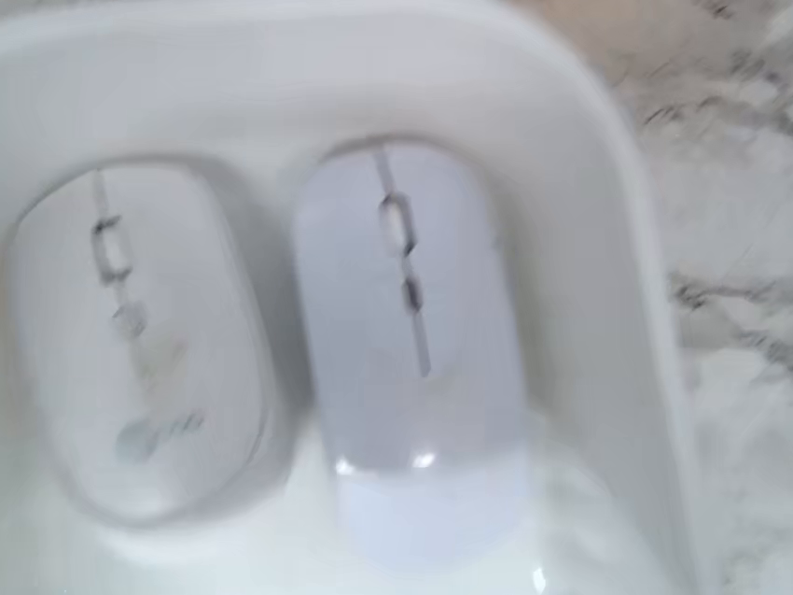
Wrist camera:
**Question:** Hey, how wide's the white mouse at x=398, y=246 (centimeters)?
**Answer:** 5.7 cm

**Question:** Distance of the white mouse at x=398, y=246 from the lens (centimeters)?
**Answer:** 16.9 cm

